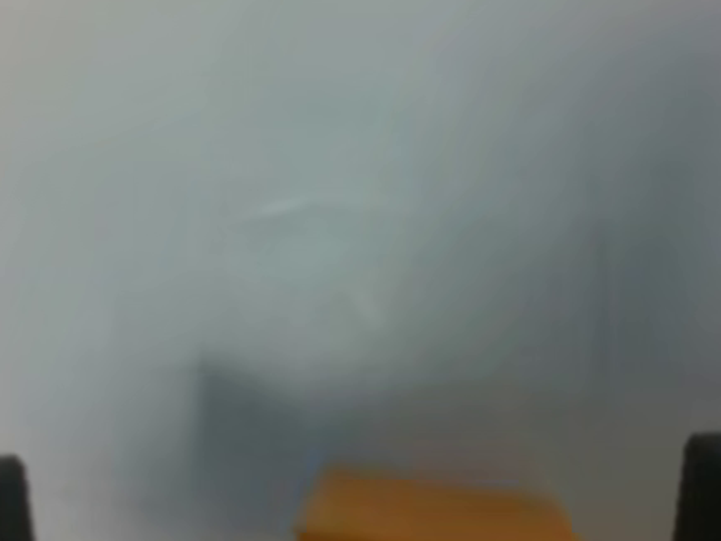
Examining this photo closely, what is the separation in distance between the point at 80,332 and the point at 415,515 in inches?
2.71

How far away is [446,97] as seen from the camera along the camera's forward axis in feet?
0.56

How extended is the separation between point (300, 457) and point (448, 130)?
0.202 feet

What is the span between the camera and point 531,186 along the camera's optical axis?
0.562 ft

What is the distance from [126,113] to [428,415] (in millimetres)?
74

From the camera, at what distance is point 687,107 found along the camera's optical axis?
16.7cm

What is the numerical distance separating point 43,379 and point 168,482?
0.03 meters

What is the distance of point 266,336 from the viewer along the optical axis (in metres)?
0.18

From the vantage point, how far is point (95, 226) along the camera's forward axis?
0.18m

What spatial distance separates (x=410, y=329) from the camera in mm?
174

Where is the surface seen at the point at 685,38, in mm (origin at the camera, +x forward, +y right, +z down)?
(165, 52, -37)

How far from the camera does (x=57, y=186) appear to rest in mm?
178

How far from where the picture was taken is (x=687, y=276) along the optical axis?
0.558 feet

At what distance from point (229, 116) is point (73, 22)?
3.2cm

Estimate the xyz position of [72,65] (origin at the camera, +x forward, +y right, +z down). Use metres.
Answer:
(0.175, -0.051, -0.036)

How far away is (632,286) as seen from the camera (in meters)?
0.17

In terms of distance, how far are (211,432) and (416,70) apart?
7.2 cm

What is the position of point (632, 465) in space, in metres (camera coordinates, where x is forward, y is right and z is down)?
(0.174, 0.046, 0.033)
